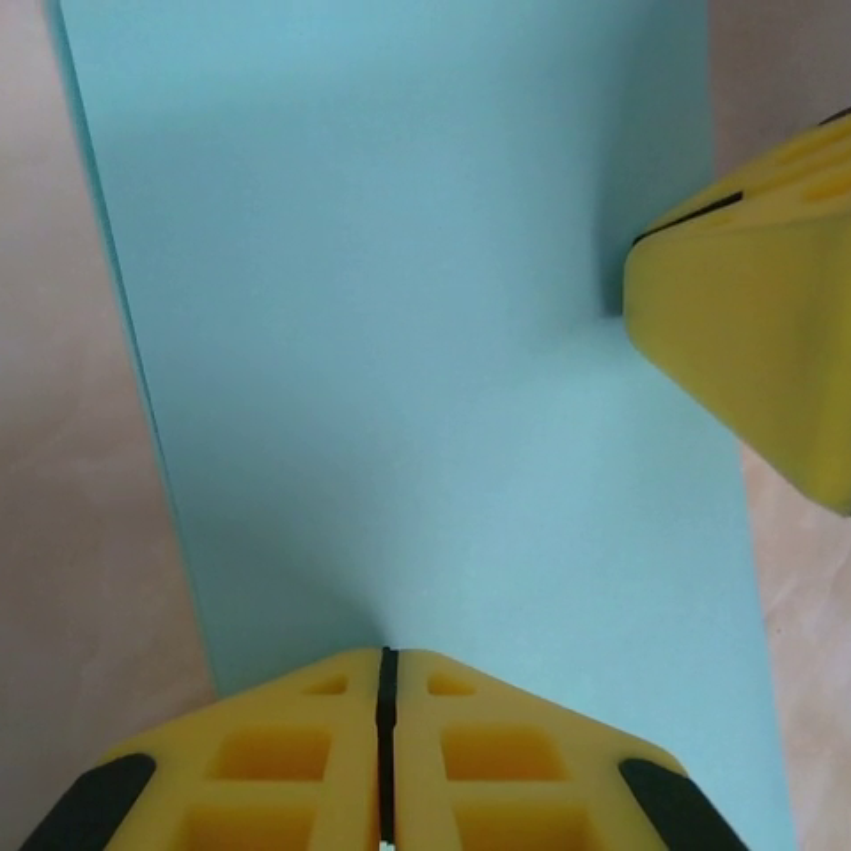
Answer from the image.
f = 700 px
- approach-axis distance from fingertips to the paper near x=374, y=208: 2.3 centimeters.
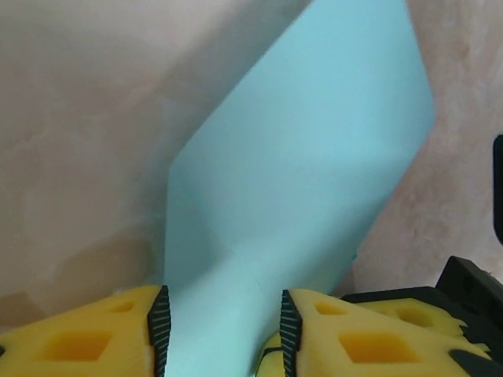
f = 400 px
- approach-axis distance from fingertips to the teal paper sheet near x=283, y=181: 4.2 centimeters.
